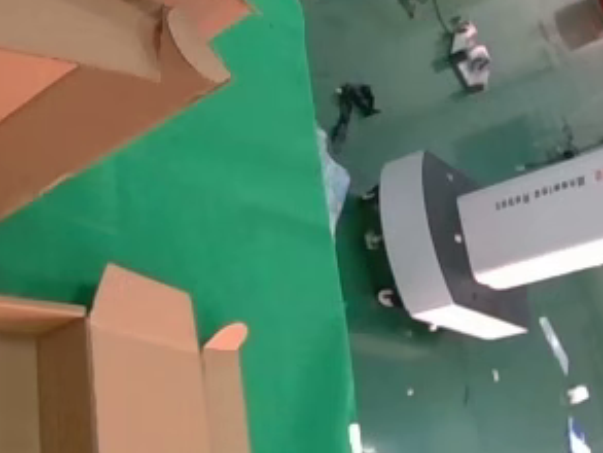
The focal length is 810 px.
range delta the spot at pixel (569, 295) minus the spot at pixel (196, 1): 3.9 m
d(the spot at pixel (569, 295), the spot at pixel (336, 120)): 2.0 m
depth at the spot at pixel (147, 272): 0.7 m
the spot at pixel (513, 50) camera depth: 5.1 m
